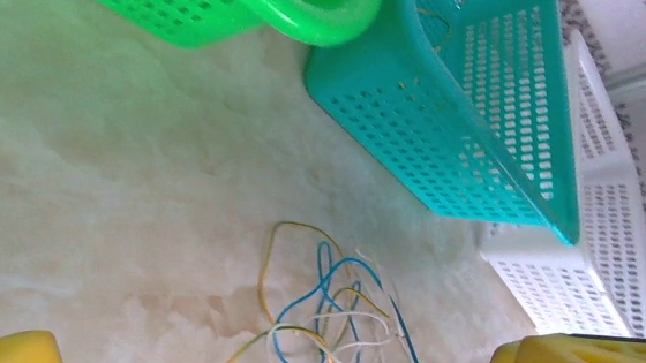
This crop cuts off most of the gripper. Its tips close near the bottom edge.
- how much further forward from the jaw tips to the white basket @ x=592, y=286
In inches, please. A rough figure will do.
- Around 10 inches.
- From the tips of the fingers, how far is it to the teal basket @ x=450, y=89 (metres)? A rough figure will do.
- Around 0.19 metres.
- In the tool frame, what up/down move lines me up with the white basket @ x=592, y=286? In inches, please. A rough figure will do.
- Down by 7 inches.
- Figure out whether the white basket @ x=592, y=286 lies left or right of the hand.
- Right.
